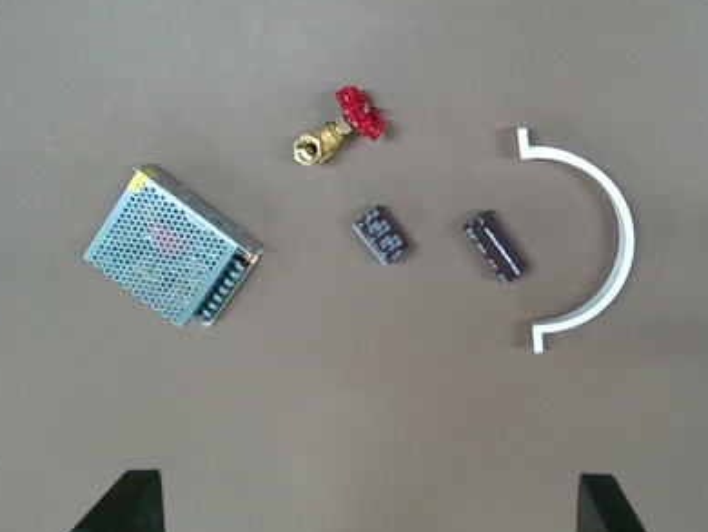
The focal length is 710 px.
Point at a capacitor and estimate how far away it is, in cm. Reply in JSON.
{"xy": [494, 249], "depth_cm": 60.8}
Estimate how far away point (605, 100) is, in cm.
60.0
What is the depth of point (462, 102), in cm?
61.1
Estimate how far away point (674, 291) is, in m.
0.628
